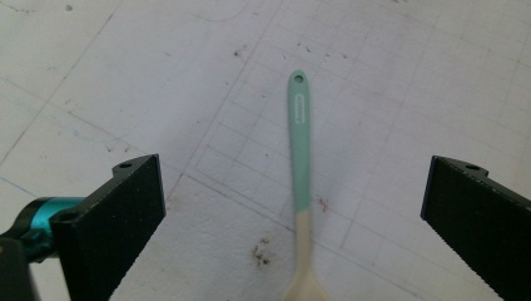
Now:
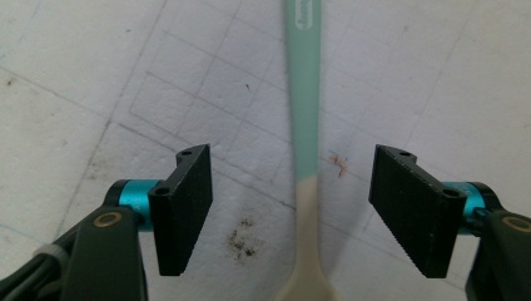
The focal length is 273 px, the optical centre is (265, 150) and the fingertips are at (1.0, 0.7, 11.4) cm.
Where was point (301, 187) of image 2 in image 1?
[299, 217]
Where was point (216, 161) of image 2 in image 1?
[245, 199]
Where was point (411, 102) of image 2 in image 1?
[366, 165]
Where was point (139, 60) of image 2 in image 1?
[203, 139]
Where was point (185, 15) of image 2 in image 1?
[232, 114]
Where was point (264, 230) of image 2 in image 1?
[275, 246]
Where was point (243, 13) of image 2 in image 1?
[265, 114]
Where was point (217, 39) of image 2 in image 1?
[249, 127]
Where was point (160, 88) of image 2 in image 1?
[214, 155]
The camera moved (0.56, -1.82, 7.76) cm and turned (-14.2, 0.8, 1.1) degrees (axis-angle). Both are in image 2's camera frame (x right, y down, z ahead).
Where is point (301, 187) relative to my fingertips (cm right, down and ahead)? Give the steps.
Same point in image 1: (299, 217)
Lens distortion: small
Corrected for the turn = (299, 217) rotated by (14.2, -0.8, -1.1) degrees = (295, 147)
Disparity in y = 147 - 187 = -40 px
Pixels from centre = 147 - 150 = -3 px
Depth = (focal length · move down - pixels from centre · move ahead) / disparity = (273 · (-1.82) - (-3) · 7.76) / (-40) = (-496.86 - (-23.28)) / (-40) = -473.58 / (-40) = 11.8 cm
Right of the camera = (x - centre x) · depth / focal length = (301 - 265) · 11.8 / 273 = 1.6 cm
Down from the camera = (y - centre y) · depth / focal length = (187 - 150) · 11.8 / 273 = 1.6 cm
From the fingertips = (right, down, depth) - fingertips = (1.6, 1.6, 11.8) - (1.0, 0.7, 11.4) = (0.6, 0.9, 0.4) cm
Would the fingertips close on that exact spot? yes
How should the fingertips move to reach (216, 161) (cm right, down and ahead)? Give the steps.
Same point in image 1: (245, 199)
Lens distortion: small
Corrected for the turn = (245, 199) rotated by (14.2, -0.8, -1.1) degrees = (242, 131)
Disparity in y = 131 - 161 = -30 px
Pixels from centre = 131 - 150 = -19 px
Depth = (focal length · move down - pixels from centre · move ahead) / disparity = (273 · (-1.82) - (-19) · 7.76) / (-30) = (-496.86 - (-147.44)) / (-30) = -349.42 / (-30) = 11.6 cm
Right of the camera = (x - centre x) · depth / focal length = (216 - 265) · 11.6 / 273 = -2.1 cm
Down from the camera = (y - centre y) · depth / focal length = (161 - 150) · 11.6 / 273 = 0.5 cm
From the fingertips = (right, down, depth) - fingertips = (-2.1, 0.5, 11.6) - (1.0, 0.7, 11.4) = (-3.1, -0.2, 0.2) cm
Would the fingertips close on that exact spot? maybe
